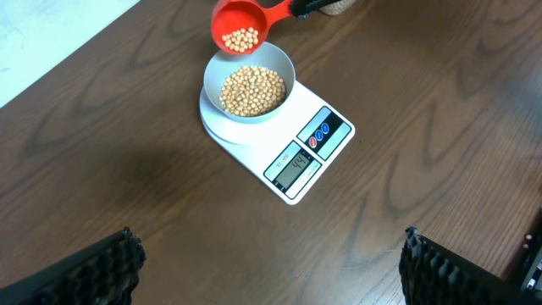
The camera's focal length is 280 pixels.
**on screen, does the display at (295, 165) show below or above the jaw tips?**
In the picture, the display at (295, 165) is above the jaw tips.

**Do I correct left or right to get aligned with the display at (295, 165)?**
It's right for the display at (295, 165).

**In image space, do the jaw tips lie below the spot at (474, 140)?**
Yes.

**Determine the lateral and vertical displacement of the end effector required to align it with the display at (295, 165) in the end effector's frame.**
The gripper should go 3.2 cm to the right and 11.7 cm down.

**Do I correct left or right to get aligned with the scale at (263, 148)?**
It's left for the scale at (263, 148).

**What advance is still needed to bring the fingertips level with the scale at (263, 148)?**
About 28.7 cm.

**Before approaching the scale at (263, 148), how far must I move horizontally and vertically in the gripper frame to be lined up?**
The in-plane displacement from the gripper axis to the scale at (263, 148) amounts to 1.2 cm to the left and 9.7 cm down.

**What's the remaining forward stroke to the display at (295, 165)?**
It's 27.3 cm.

